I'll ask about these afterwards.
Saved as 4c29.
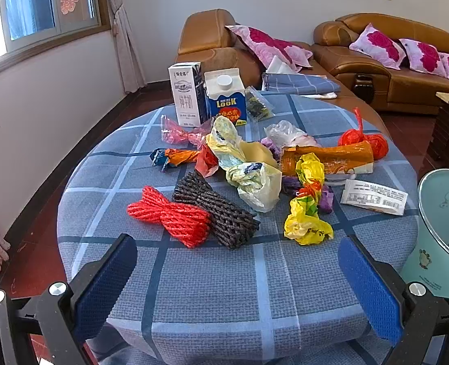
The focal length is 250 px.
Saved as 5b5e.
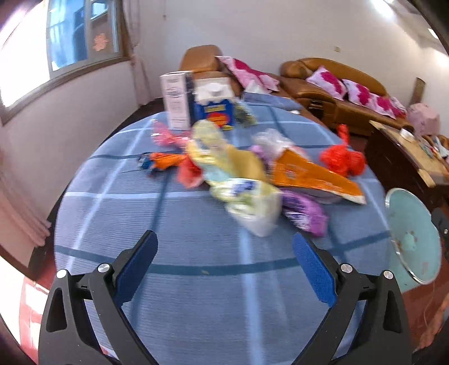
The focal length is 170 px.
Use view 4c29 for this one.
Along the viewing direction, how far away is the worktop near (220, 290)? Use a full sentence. The worktop near (220, 290) appears at a camera distance of 0.22 m.
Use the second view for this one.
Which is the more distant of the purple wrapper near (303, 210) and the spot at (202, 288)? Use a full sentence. Of the purple wrapper near (303, 210) and the spot at (202, 288), the more remote from the camera is the purple wrapper near (303, 210).
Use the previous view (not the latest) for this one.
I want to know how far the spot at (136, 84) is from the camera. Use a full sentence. Along the camera's viewing axis, the spot at (136, 84) is 2.45 m out.
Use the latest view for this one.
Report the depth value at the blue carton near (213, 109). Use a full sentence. The distance between the lens and the blue carton near (213, 109) is 0.33 m.
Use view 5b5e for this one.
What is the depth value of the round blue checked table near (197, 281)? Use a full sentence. The camera is separated from the round blue checked table near (197, 281) by 0.15 m.
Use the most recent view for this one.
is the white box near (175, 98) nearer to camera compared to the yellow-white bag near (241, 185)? No.
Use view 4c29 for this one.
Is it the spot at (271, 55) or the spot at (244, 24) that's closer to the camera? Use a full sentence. Comparing how far the spot at (271, 55) and the spot at (244, 24) are from the camera, the nearer is the spot at (271, 55).
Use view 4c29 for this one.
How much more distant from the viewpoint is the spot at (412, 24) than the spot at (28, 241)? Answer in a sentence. The distance from the camera to the spot at (412, 24) minus the distance to the spot at (28, 241) comes out to 0.64 m.
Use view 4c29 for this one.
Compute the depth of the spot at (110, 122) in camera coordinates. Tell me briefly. The spot at (110, 122) is at a depth of 2.10 m.
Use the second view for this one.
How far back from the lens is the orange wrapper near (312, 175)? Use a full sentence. Measured from the camera, the orange wrapper near (312, 175) is 0.20 m away.
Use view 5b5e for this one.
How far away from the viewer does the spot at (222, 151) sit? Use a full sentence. The distance from the camera to the spot at (222, 151) is 0.19 m.
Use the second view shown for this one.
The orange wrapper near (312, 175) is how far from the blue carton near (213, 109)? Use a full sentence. The distance of the blue carton near (213, 109) from the orange wrapper near (312, 175) is about 0.23 m.
